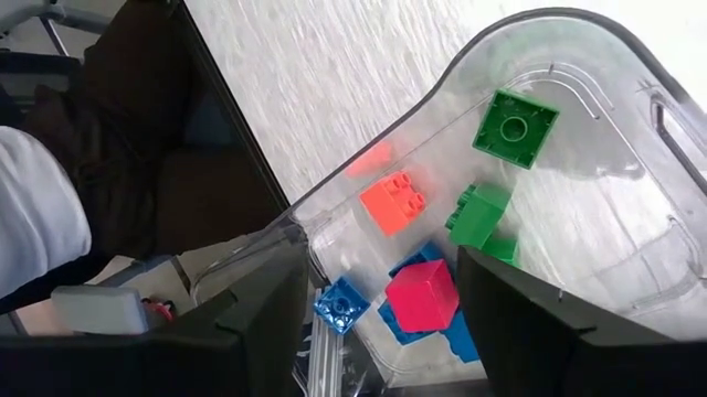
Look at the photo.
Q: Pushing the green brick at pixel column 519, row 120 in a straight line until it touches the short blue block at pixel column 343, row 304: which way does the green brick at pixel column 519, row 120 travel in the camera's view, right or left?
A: left
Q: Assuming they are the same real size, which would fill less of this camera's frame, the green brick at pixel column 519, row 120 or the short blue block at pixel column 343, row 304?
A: the short blue block
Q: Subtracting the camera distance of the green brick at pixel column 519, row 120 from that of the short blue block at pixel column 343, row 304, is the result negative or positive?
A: positive
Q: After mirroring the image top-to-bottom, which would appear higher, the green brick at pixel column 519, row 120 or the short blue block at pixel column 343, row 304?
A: the short blue block
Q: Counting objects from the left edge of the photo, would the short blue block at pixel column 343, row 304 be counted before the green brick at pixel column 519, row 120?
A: yes
